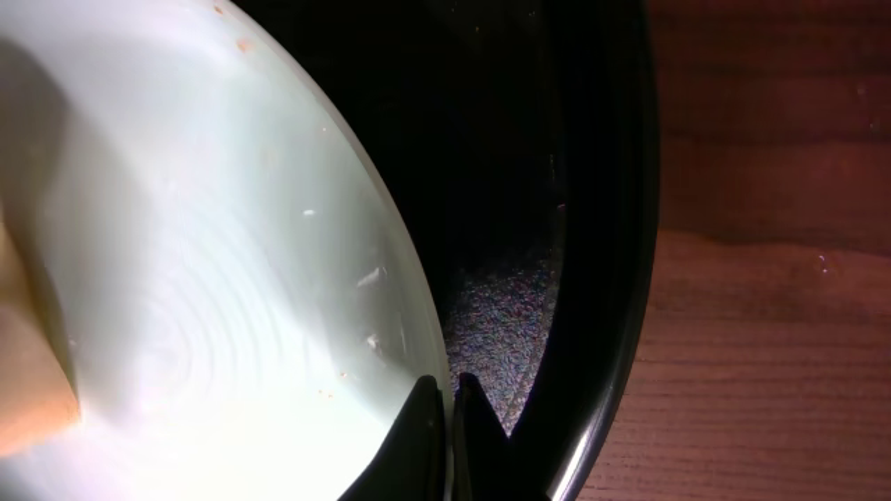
* **measured fingertip distance to the sponge at column 38, row 402:** 11 centimeters
